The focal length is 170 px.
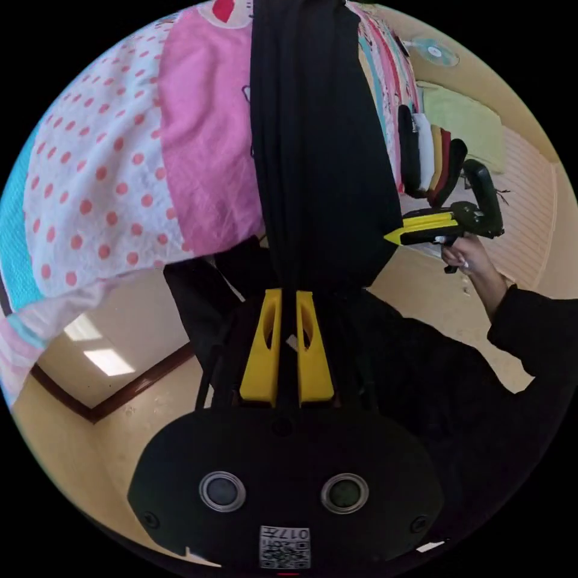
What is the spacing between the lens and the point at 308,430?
0.147 feet

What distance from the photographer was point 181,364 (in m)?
0.801

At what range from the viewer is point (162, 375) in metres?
0.746

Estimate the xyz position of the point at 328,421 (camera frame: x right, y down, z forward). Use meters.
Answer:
(0.012, 0.042, 0.047)

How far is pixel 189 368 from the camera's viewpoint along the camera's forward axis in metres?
0.799

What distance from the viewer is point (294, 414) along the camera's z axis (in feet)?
0.163

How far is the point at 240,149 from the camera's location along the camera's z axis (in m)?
0.111

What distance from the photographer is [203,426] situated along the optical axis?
0.043 metres

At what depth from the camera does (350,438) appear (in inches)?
1.65

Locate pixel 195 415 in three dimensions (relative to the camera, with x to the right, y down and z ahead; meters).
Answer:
(-0.035, 0.043, 0.046)

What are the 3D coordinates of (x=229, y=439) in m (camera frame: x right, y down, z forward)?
(-0.020, 0.047, 0.041)

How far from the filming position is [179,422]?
43mm
